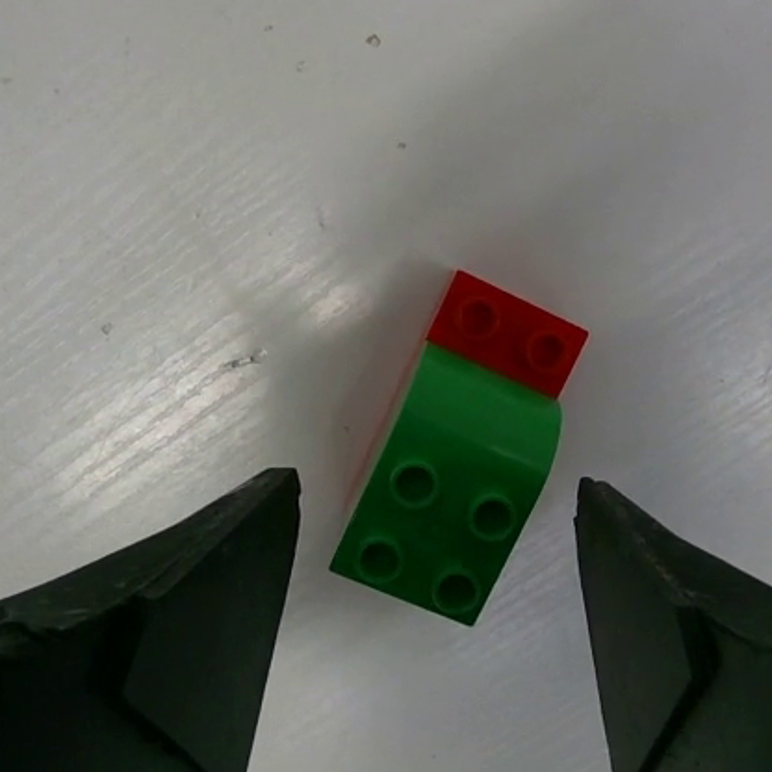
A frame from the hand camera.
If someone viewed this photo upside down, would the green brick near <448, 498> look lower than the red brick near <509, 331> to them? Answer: no
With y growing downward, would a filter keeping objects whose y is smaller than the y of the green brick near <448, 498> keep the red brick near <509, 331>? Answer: yes
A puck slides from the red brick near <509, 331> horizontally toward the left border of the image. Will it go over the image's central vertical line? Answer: yes
